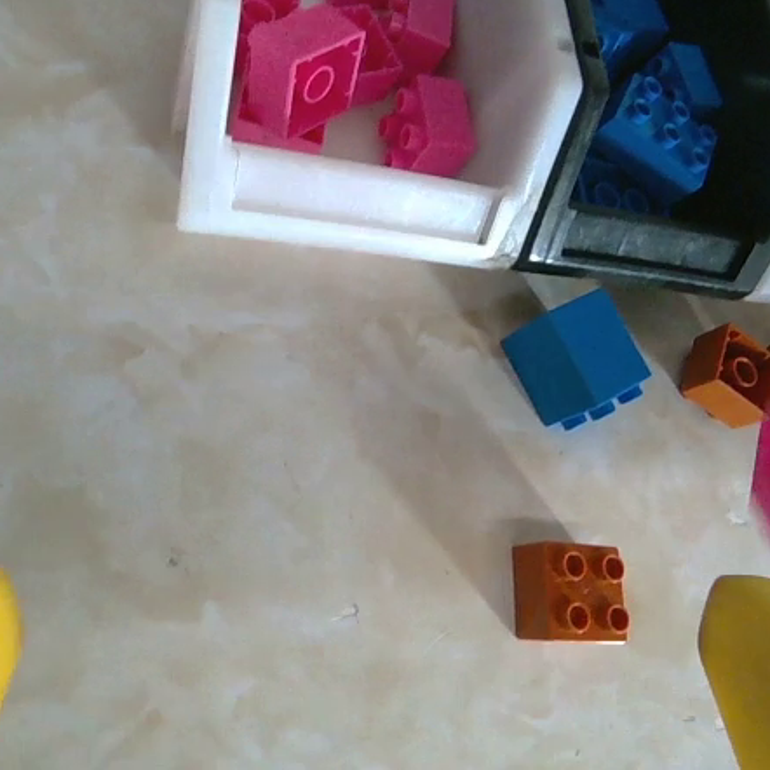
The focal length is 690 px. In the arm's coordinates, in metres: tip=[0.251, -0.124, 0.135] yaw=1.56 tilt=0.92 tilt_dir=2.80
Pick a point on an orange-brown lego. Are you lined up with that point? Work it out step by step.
Orange-brown lego: at (568, 596)
Going straight down, the gripper lands at: (191, 624)
Gap right in the picture ≈ 0.118 m
Gap up in the picture ≈ 0.010 m
Picture right, in the arm's axes = (cos(yaw), sin(yaw)) = (cos(1.56), sin(1.56)) = (0.011, 1.000)
Picture up, in the arm's axes = (-sin(yaw), cos(yaw)) = (-1.000, 0.011)
Move = gap right × picture right + gap up × picture up = 0.118 × (0.011, 1.000) + 0.010 × (-1.000, 0.011) = (-0.009, 0.118) m
Target = tip + move = (0.251, -0.124) + (-0.009, 0.118) = (0.242, -0.006) m
Distance to move = √((-0.009)² + 0.118²) = 0.118 m
Lined up (within 0.02 m)? 0.118 ≥ 0.02, so no
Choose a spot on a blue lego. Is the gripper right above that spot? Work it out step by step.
Blue lego: at (577, 361)
Going straight down, the gripper lands at: (191, 624)
Gap right in the picture ≈ 0.121 m
Gap up in the picture ≈ 0.088 m
Picture right, in the arm's axes = (cos(yaw), sin(yaw)) = (cos(1.56), sin(1.56)) = (0.011, 1.000)
Picture up, in the arm's axes = (-sin(yaw), cos(yaw)) = (-1.000, 0.011)
Move = gap right × picture right + gap up × picture up = 0.121 × (0.011, 1.000) + 0.088 × (-1.000, 0.011) = (-0.087, 0.122) m
Target = tip + move = (0.251, -0.124) + (-0.087, 0.122) = (0.164, -0.002) m
Distance to move = √((-0.087)² + 0.122²) = 0.150 m
Lined up (within 0.02 m)? 0.150 ≥ 0.02, so no
